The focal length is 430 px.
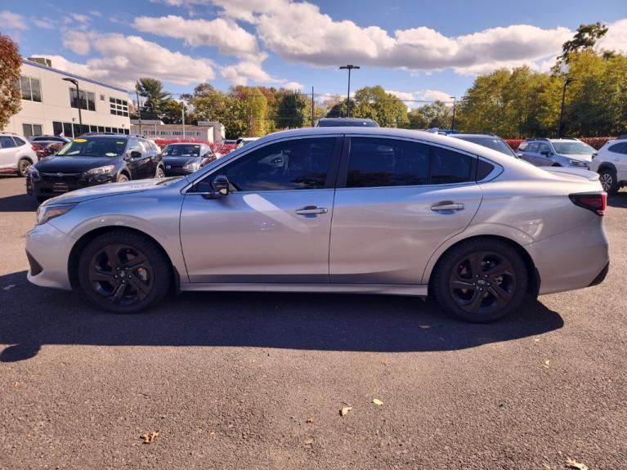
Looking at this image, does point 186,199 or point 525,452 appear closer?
point 525,452

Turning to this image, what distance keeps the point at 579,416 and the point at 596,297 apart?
95.0 inches

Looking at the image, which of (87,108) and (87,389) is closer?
(87,389)

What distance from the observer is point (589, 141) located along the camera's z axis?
28.8 m

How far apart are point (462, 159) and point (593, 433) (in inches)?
88.9

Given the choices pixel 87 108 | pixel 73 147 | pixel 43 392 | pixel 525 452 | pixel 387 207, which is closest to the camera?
pixel 525 452

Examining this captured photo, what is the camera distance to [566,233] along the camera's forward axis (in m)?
3.63

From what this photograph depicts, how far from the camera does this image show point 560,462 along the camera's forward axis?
7.15ft

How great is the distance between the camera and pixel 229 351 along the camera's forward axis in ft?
10.7

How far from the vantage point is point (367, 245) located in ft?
12.0

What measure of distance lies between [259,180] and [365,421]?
2.17 m

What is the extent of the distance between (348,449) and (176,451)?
0.90 metres

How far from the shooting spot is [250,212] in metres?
3.65

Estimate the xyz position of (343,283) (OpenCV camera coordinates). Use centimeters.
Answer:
(27, 43, 377)

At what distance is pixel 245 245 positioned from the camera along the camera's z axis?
12.1 ft

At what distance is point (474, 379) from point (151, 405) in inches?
83.2

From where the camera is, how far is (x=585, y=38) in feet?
189

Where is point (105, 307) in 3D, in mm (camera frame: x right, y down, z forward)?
(-1899, 663, 3881)

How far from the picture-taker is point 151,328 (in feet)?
11.9

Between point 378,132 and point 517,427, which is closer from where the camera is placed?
point 517,427

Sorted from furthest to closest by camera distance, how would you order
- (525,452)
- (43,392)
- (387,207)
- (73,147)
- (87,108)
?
(87,108), (73,147), (387,207), (43,392), (525,452)

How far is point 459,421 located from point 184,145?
16.5 m

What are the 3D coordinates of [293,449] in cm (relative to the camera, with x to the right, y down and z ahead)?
(-10, 114, 226)
